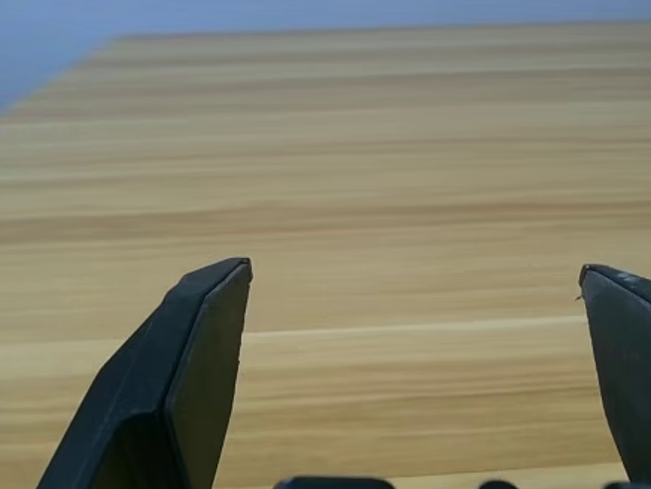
Input: Need the closer of the surface at <577, 394> and the surface at <102, 6> to the camera. Answer in a sentence.
Output: Of the surface at <577, 394> and the surface at <102, 6>, the shallower in depth is the surface at <577, 394>.
Input: What's the camera's distance to the surface at <58, 45>? Answer in a sentence.
Output: From where the picture was taken, the surface at <58, 45> is about 97.5 cm away.
Input: Guess how far the surface at <6, 184> is from the lens. Tell me briefly.
Output: The depth at the surface at <6, 184> is 48.2 cm.
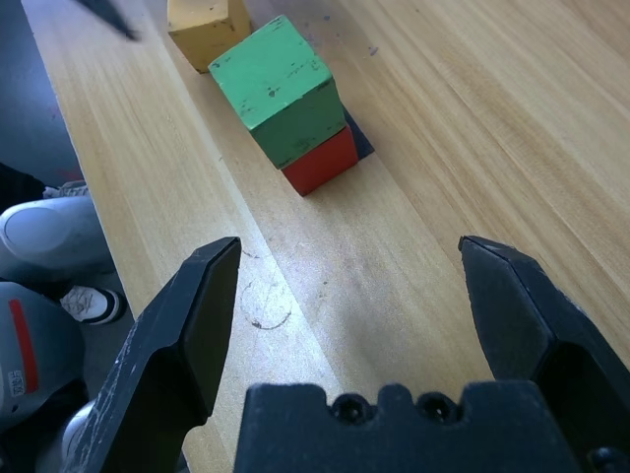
Input: Need the closer of the surface at <603, 328> and the surface at <196, 150> to the camera. Answer in a sentence.
Output: Of the surface at <603, 328> and the surface at <196, 150>, the shallower in depth is the surface at <603, 328>.
Input: What's the camera's distance to the surface at <464, 100>? Answer in a sentence.
Output: From where the picture was taken, the surface at <464, 100> is about 22.1 cm away.
Input: Guess how far the surface at <342, 335> is from the lens. Tell me briefly.
Output: The depth at the surface at <342, 335> is 19.9 cm.
